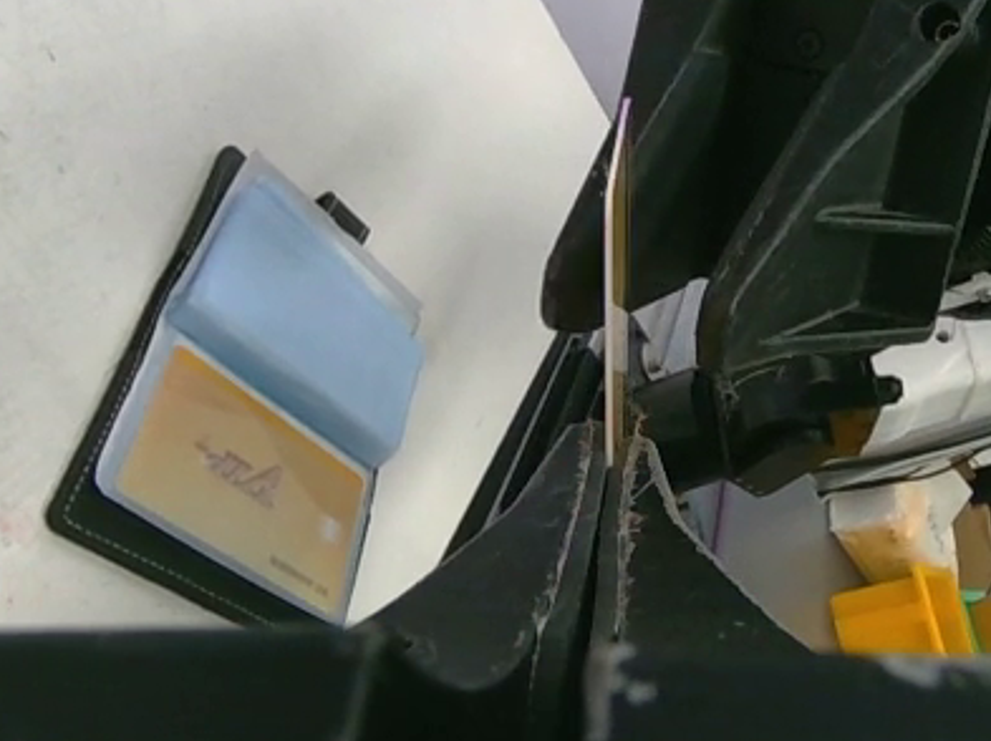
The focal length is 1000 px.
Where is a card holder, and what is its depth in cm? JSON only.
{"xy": [286, 323], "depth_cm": 33.6}
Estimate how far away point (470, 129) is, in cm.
52.6
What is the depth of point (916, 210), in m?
0.201
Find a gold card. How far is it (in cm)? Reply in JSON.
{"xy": [220, 467], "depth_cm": 30.0}
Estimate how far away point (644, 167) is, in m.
0.178
